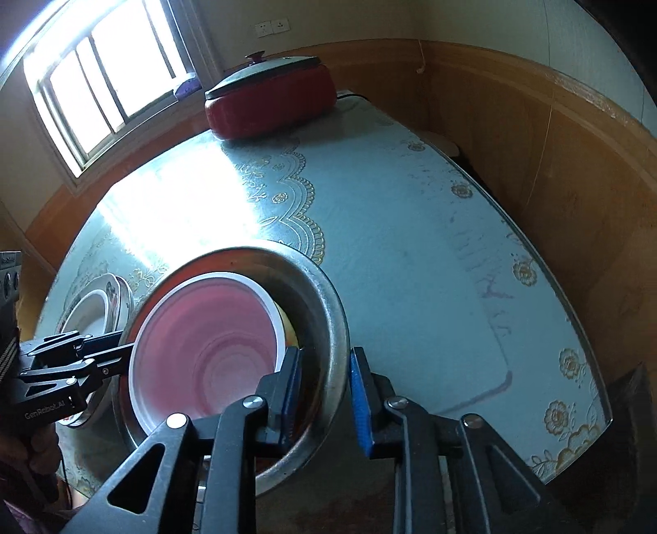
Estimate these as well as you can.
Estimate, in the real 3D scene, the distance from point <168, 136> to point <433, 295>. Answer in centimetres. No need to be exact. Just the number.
162
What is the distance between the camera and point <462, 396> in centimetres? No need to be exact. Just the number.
14
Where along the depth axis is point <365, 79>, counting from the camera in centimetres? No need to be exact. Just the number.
103
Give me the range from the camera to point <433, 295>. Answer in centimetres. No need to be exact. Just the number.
19
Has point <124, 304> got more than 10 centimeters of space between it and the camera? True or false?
true
